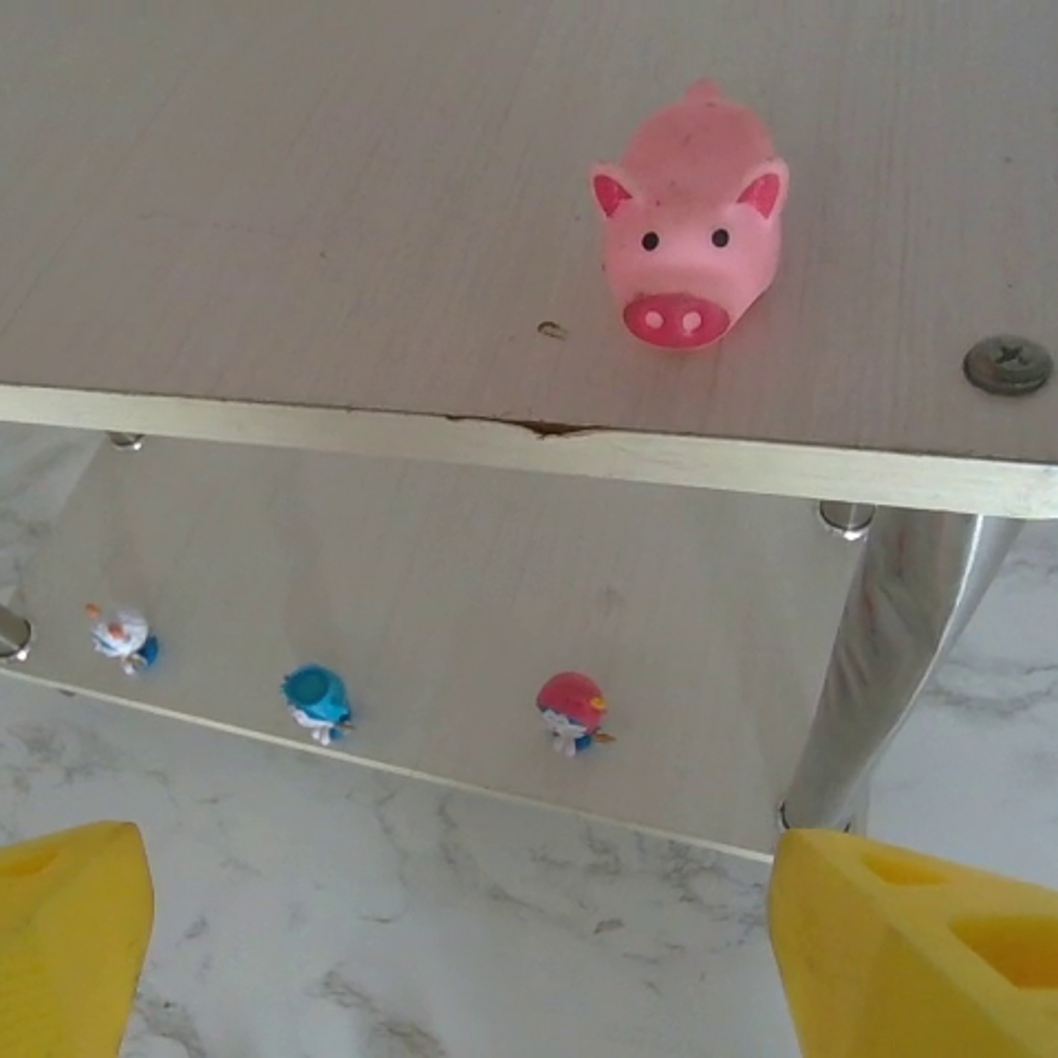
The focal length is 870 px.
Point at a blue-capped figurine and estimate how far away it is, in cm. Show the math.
Pixel: (314, 693)
Opposite edges: (294, 716), (344, 691)
Span in the image = √((344 − 294)² + (716 − 691)²) = 56 px
True span ≈ 2.7 cm
Depth = focal length × true span / span in the image = 870 × 2.7 / 56 = 41.9 cm
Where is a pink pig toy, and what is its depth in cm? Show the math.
Pixel: (691, 203)
Opposite edges: (626, 148), (758, 296)
Span in the image = √((758 − 626)² + (296 − 148)²) = 198 px
True span ≈ 3.5 cm
Depth = focal length × true span / span in the image = 870 × 3.5 / 198 = 15.4 cm
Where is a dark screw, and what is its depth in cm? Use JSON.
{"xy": [1006, 364], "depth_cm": 13.8}
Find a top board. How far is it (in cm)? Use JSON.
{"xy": [201, 219], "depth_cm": 21.9}
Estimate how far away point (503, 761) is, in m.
0.419
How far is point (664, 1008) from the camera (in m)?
0.405
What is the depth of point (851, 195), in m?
0.168
